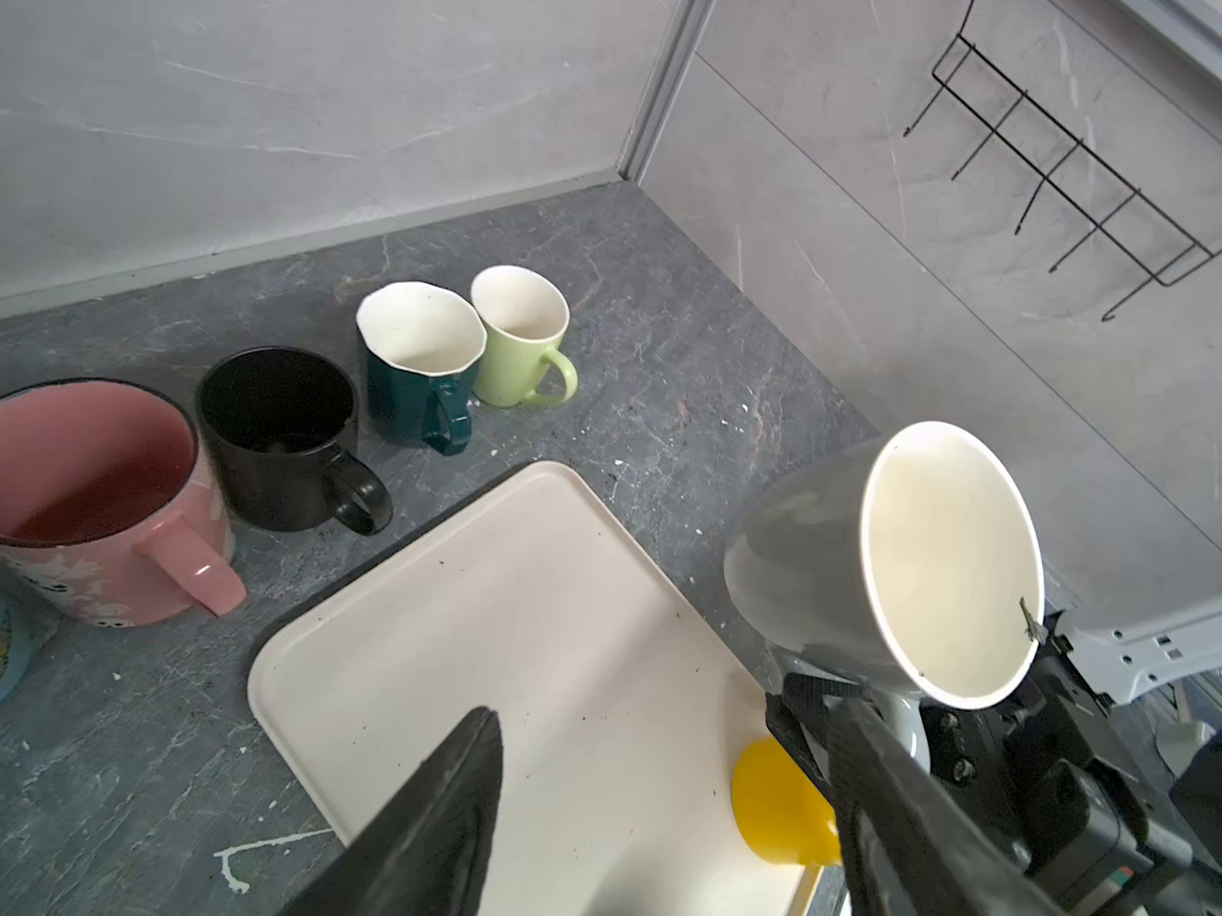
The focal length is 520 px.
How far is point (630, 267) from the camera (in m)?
0.711
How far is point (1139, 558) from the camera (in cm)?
69.5
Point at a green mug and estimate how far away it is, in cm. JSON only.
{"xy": [521, 305], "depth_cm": 47.5}
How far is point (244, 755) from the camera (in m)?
0.303
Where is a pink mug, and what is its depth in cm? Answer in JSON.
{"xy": [76, 484], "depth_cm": 28.5}
